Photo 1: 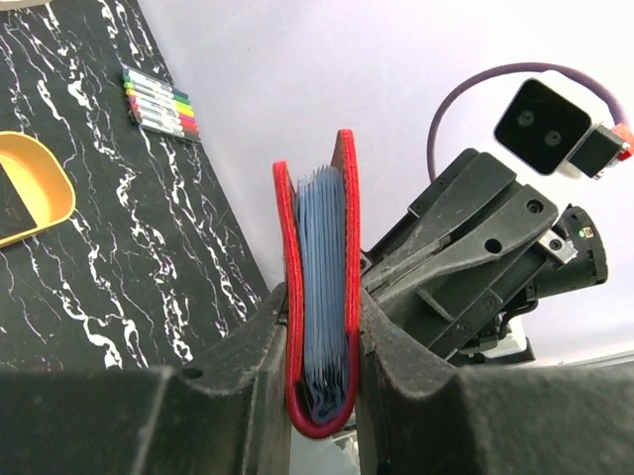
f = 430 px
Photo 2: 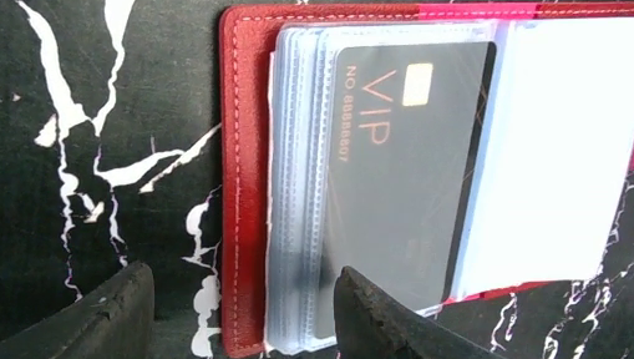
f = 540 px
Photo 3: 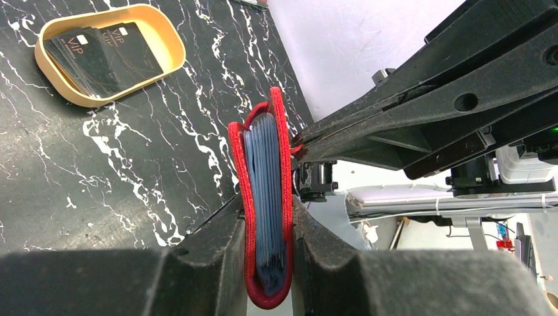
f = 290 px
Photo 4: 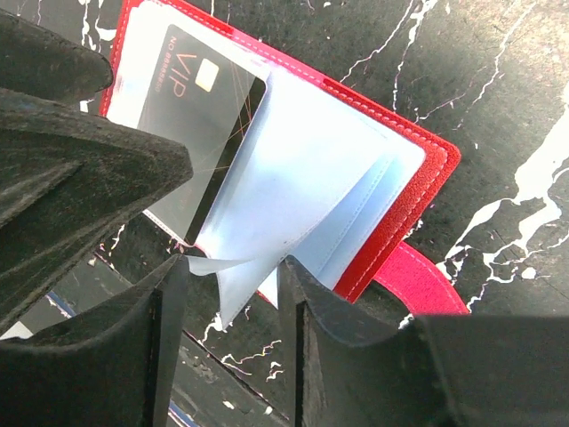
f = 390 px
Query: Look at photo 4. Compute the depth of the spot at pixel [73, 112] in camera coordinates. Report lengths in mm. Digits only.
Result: 84
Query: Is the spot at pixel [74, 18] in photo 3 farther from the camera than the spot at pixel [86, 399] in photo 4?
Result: yes
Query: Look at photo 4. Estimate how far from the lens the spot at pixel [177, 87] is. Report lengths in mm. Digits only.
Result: 166
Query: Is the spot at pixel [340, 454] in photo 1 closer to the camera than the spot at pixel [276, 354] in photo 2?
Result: no
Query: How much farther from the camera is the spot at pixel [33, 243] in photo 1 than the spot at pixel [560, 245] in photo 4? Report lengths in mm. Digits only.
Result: 324
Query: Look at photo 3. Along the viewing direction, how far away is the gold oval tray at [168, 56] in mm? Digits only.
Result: 461
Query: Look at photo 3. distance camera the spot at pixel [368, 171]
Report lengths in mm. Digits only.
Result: 516
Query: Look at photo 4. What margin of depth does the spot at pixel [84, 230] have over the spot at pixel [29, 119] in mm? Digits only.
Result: 27
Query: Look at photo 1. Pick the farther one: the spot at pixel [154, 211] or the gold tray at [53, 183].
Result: spot at pixel [154, 211]
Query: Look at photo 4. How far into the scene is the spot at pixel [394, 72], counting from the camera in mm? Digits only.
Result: 144
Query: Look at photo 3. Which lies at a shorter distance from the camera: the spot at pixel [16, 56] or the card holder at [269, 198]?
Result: card holder at [269, 198]
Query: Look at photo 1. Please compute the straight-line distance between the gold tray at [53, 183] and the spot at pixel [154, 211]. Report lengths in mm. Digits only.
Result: 176
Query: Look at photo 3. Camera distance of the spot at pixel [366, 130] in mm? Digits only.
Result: 138
